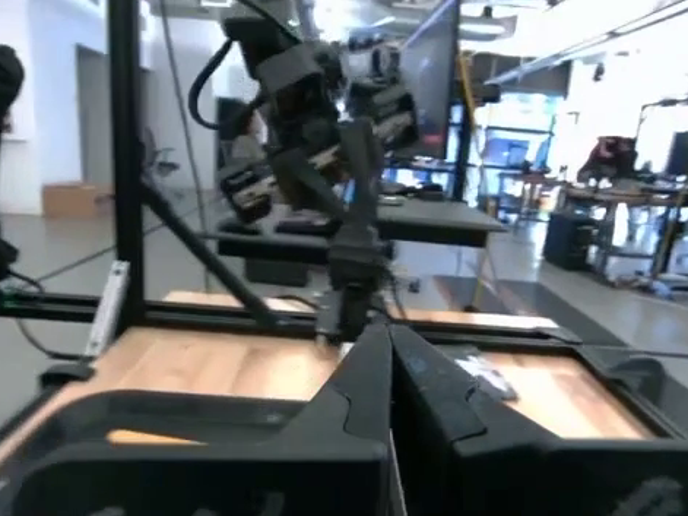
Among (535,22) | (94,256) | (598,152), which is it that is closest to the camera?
(94,256)

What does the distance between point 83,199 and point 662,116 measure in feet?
20.273

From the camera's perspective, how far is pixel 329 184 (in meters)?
0.420

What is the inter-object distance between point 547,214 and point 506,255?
2.334ft

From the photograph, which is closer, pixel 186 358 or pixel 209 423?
pixel 209 423

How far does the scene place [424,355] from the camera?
87mm

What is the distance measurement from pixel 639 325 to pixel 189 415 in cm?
379.0

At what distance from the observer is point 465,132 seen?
4.717 feet

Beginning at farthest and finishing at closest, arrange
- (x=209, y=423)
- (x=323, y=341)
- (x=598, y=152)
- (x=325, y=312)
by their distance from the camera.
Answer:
(x=598, y=152) > (x=325, y=312) > (x=323, y=341) > (x=209, y=423)

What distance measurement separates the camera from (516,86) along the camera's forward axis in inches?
209.92

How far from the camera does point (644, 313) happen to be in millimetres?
3751

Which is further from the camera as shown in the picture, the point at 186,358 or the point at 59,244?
the point at 59,244

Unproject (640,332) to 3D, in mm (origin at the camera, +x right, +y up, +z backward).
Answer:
(2121, -534, -3339)

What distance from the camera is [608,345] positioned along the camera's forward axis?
305.2cm

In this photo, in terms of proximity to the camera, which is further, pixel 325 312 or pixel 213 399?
pixel 325 312

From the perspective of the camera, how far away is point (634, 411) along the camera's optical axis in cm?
61.9

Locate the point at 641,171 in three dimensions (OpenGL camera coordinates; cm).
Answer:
(282.0, 81.4, -443.1)

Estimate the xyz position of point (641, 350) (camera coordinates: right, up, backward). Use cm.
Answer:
(192.6, -59.5, -301.5)

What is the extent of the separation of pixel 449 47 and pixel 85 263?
3.513 meters

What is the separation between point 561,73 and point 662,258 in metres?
2.270

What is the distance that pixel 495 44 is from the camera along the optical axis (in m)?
5.246

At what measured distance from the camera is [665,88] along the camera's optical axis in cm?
499.7

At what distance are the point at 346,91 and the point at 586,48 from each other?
569.6cm
